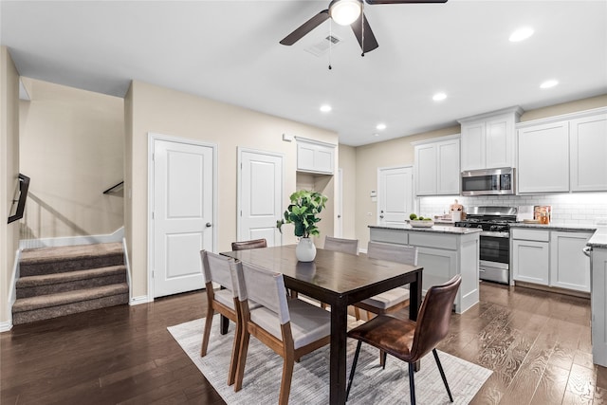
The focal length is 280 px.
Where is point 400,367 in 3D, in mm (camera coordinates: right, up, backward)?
(730, -1240, -2109)

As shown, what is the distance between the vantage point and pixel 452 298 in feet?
5.04

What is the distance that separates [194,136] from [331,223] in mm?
3221

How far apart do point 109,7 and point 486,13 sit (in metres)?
2.97

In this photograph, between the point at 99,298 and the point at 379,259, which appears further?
the point at 99,298

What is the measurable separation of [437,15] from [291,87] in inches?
75.6

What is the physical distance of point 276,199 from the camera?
490cm

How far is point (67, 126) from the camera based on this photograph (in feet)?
14.9

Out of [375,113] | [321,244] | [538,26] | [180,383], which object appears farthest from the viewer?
[321,244]

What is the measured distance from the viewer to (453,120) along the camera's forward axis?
202 inches

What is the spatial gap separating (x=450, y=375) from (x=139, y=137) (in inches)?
159

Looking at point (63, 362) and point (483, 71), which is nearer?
point (63, 362)

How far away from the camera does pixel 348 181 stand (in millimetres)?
7230

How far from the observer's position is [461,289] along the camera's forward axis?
3166 mm

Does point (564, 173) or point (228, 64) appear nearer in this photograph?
point (228, 64)

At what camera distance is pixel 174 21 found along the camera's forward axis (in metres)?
2.37

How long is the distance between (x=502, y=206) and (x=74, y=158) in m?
7.22

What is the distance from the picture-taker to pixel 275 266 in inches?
85.1

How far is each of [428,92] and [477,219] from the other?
2.53m

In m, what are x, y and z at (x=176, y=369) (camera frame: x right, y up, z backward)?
(-0.95, -1.26, -2.11)

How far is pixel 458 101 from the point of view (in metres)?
4.14

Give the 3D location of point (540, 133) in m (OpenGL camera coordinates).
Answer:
(3.53, 1.03, -4.19)

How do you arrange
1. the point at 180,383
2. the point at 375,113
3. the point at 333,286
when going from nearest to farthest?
the point at 333,286
the point at 180,383
the point at 375,113
